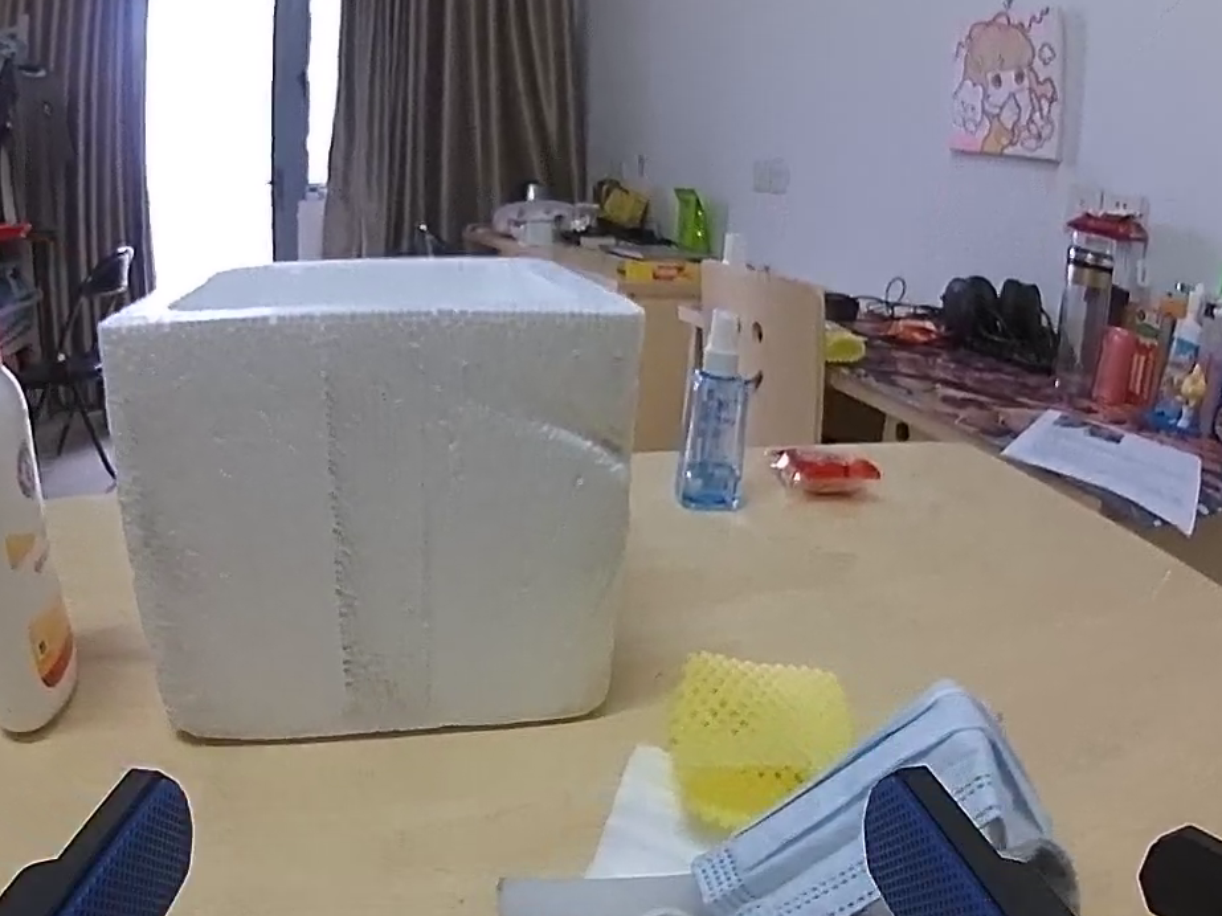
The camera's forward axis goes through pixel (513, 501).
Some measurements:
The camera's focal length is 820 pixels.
Estimate the offset from the camera to the blue spray bottle in millimetres, expressed along x right, y down, z forward.
Answer: (121, -60, 512)
